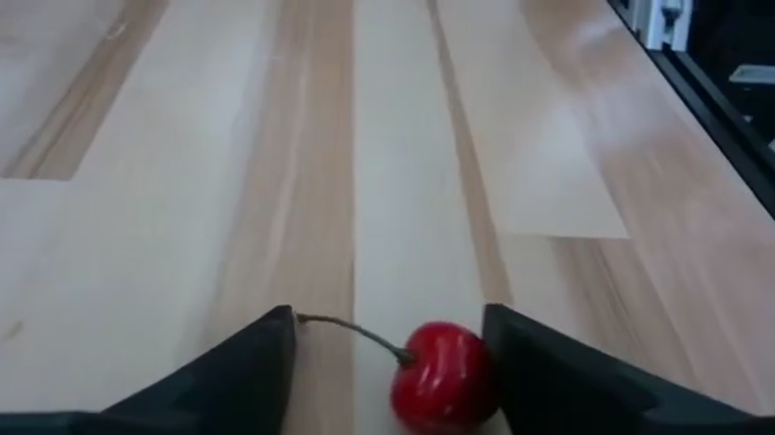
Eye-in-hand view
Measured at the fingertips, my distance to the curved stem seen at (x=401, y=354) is 1.4 cm.
